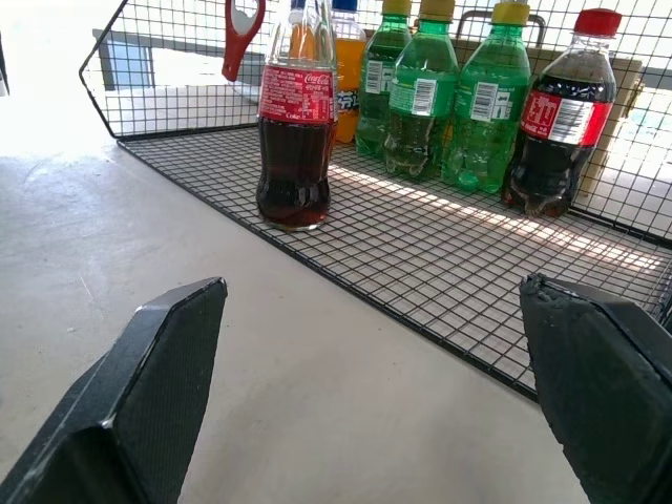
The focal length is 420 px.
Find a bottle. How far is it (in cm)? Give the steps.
Position in the image: (572, 95)
Opposite edges: (528, 96), (603, 126)
Apparent size = sqrt((603 - 528)^2 + (126 - 96)^2) = 81 px
True size: about 6.3 cm
Distance from the camera = focal length * true size / apparent size = 420 * 6.3 / 81 = 32.7 cm
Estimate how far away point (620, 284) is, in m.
0.275
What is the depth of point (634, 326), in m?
0.069
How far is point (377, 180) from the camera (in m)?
0.423
